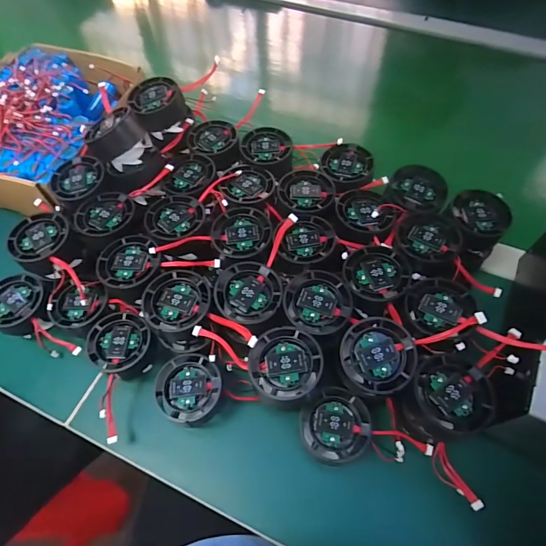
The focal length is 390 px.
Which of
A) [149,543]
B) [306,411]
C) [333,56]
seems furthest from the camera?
[333,56]

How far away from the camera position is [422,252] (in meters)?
0.317

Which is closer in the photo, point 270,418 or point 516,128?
point 270,418

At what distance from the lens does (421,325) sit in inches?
11.36

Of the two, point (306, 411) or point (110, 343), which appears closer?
point (306, 411)

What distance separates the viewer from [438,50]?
1070 mm

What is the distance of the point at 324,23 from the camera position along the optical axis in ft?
6.479

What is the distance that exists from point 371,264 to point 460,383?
107mm

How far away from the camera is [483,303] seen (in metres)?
0.379

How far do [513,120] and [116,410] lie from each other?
3.221 feet

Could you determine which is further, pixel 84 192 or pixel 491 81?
pixel 491 81

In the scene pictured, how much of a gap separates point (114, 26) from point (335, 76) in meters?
1.289

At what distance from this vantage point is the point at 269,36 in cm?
238.8

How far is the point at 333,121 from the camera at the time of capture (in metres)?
2.181

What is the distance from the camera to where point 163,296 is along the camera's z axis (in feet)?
0.998

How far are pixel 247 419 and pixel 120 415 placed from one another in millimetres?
109

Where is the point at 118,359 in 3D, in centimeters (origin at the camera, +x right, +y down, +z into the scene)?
(-12.8, 7.2, 32.0)

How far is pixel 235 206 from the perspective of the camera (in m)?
0.349

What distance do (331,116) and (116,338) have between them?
2.116 metres

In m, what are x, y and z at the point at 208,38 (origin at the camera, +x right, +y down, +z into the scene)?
(-0.401, -1.460, 2.406)

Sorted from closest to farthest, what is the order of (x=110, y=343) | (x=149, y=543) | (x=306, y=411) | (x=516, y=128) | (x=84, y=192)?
(x=306, y=411), (x=110, y=343), (x=84, y=192), (x=149, y=543), (x=516, y=128)

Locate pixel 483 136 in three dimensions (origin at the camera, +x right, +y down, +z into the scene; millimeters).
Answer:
(539, -348, 988)

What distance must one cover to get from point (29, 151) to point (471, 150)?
1035 mm
